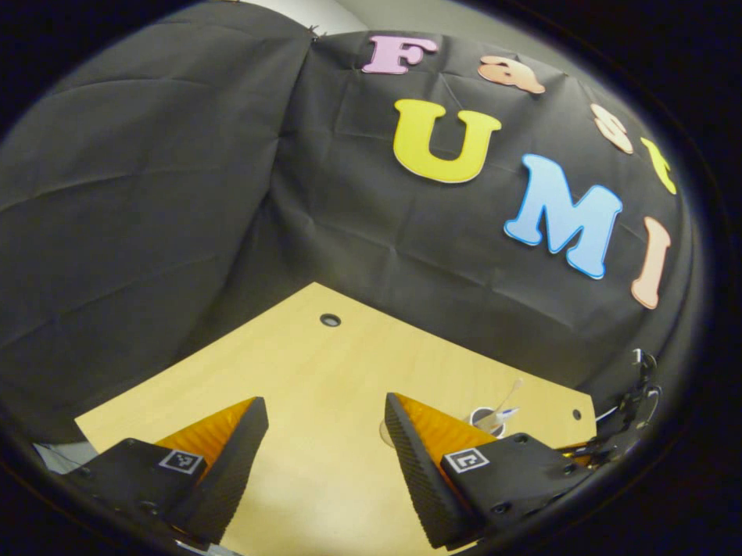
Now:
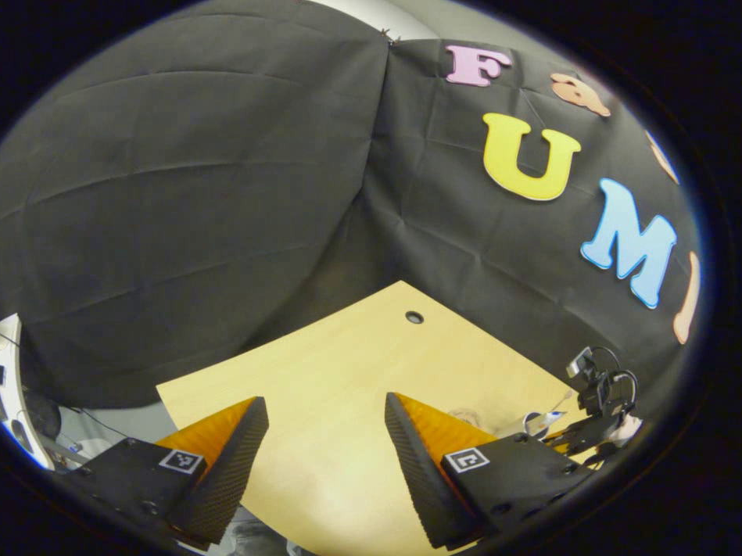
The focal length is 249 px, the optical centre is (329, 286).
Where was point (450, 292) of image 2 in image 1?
[369, 288]
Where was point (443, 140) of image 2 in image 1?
[351, 132]
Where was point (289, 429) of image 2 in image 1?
hidden
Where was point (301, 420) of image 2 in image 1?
hidden
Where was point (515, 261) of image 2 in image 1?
[436, 249]
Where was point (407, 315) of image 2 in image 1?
[323, 318]
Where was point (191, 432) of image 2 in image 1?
on the gripper
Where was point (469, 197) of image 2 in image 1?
[379, 187]
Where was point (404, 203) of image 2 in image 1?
[311, 201]
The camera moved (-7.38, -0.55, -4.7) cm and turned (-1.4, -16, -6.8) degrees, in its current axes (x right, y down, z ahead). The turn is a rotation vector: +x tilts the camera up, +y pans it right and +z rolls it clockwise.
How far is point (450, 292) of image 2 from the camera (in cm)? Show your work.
In image 1: (369, 288)
Lens distortion: too large to triangulate
Depth by eye: about 88.4 cm
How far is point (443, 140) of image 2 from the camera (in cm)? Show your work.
In image 1: (351, 132)
Lens distortion: too large to triangulate
Depth by eye: about 71.6 cm
